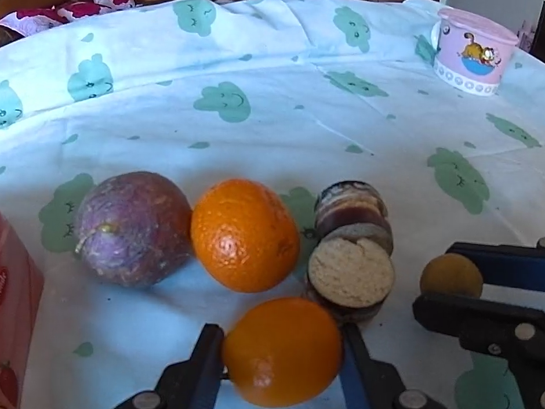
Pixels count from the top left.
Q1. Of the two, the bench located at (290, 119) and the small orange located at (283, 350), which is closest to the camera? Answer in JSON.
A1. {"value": "small orange"}

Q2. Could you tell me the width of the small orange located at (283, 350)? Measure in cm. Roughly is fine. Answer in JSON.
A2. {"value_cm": 4}

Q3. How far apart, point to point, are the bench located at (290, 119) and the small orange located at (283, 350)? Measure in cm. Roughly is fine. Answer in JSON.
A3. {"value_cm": 19}

